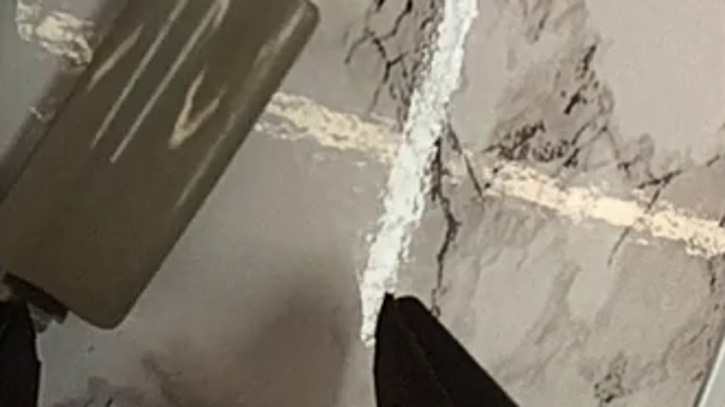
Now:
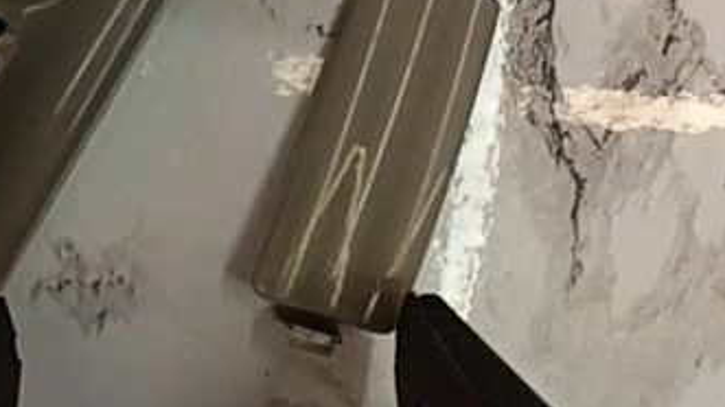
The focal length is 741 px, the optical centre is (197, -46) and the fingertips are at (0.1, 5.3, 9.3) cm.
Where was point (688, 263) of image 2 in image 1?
[556, 334]
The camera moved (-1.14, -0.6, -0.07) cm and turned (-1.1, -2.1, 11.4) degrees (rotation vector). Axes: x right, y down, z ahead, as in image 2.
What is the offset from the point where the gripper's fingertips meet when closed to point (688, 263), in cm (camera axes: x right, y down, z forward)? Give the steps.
Same point in image 1: (556, 334)
Lens distortion: too large to triangulate
Estimated depth ≈ 10.5 cm
Right of the camera ≈ 8.8 cm
Down from the camera ≈ 5.6 cm
Offset = (right, down, depth) - fingertips = (8.8, 5.6, 10.5) - (0.1, 5.3, 9.3) = (8.7, 0.3, 1.2) cm
Between the fingers? no
